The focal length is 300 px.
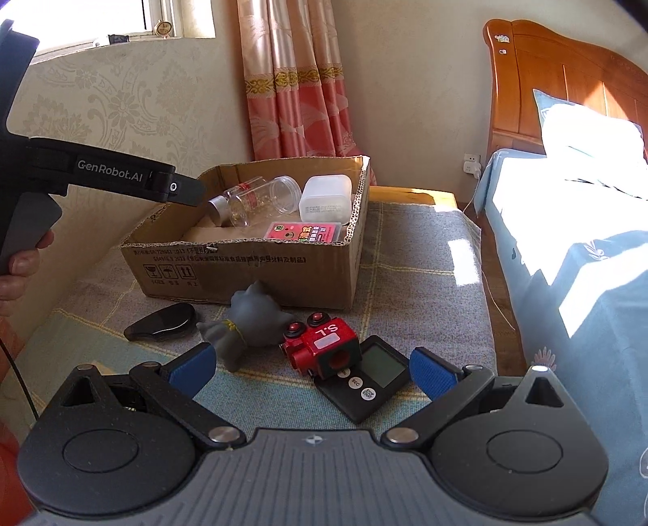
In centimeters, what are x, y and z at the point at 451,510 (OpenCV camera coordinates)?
(2.3, 3.8, 3.4)

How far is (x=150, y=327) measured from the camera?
0.281 m

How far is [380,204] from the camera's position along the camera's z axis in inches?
17.78

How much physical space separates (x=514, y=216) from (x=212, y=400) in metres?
1.032

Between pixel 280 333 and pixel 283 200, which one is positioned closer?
pixel 280 333

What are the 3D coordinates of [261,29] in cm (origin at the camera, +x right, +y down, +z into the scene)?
(-15.0, -72.0, 64.6)

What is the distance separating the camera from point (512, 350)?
79.8 cm

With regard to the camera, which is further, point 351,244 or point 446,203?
point 446,203

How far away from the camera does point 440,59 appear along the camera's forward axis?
0.999 metres

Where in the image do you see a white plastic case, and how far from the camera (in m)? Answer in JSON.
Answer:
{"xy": [326, 198], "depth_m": 0.356}

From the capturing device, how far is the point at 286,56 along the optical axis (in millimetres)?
730

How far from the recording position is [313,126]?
3.308 ft

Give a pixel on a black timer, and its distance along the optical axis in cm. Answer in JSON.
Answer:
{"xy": [367, 378], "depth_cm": 22.0}

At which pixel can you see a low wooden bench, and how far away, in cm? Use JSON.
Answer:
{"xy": [413, 196], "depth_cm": 46.6}

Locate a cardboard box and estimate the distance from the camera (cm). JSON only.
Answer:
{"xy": [251, 267], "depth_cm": 26.8}

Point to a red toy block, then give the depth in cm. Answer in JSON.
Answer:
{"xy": [322, 342], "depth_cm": 22.0}

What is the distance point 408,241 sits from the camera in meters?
0.370

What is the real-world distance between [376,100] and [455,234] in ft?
3.735

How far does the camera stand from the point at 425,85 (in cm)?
110.7

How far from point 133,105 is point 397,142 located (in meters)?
1.203

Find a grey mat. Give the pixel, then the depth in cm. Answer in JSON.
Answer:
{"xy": [417, 283], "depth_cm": 30.9}

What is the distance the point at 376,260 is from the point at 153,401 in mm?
306

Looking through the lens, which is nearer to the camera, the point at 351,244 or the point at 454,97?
the point at 351,244
